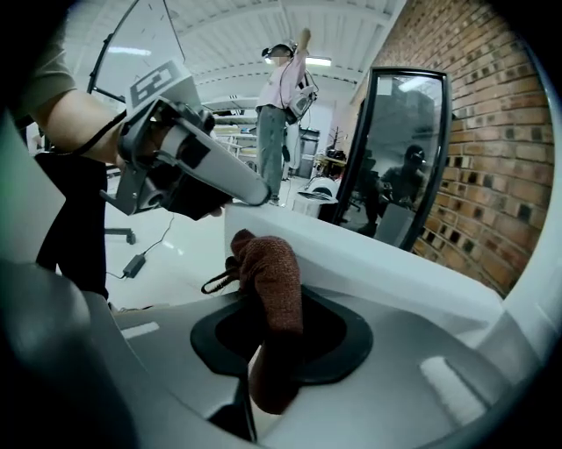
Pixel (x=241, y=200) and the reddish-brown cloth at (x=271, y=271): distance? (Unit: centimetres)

6.1 cm

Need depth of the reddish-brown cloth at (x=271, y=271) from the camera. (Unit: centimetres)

Around 8.3 cm.

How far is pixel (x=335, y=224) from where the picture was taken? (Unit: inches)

About 25.3 in from the camera.

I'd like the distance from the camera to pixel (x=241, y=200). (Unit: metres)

The camera is 0.105 m from pixel (x=241, y=200).

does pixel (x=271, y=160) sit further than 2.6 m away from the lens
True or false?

False

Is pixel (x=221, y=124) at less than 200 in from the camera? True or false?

True

